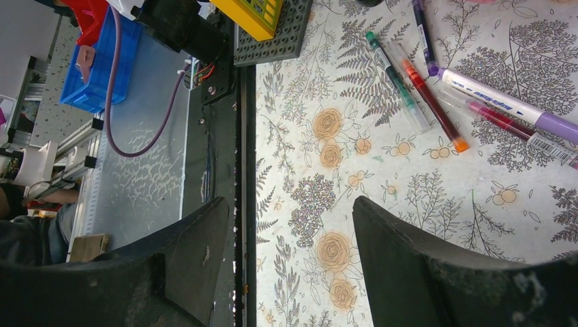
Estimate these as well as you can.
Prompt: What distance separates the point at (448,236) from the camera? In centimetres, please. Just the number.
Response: 25.1

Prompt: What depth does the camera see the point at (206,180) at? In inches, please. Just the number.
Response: 18.1

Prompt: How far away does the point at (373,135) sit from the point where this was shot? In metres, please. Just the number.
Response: 0.315

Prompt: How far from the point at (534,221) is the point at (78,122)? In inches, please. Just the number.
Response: 95.2

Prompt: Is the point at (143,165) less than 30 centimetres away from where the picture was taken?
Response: No.

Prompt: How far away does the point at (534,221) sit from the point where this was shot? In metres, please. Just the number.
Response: 0.220

